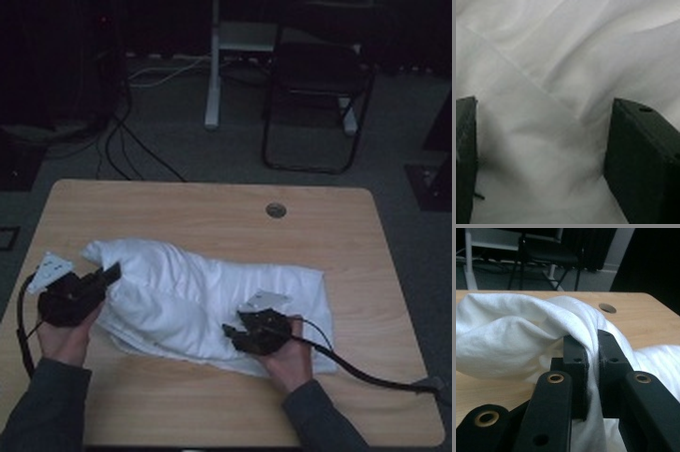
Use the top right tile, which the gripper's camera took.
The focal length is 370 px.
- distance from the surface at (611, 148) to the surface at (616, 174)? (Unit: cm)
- About 0.8 centimetres.
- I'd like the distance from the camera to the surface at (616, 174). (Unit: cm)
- Around 9.9 centimetres.
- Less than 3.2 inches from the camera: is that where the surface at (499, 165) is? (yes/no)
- no
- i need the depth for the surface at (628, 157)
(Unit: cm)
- It's about 9.2 centimetres away.
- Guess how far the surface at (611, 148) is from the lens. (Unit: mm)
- Around 103 millimetres.
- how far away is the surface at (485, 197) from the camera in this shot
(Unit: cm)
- About 10.1 centimetres.
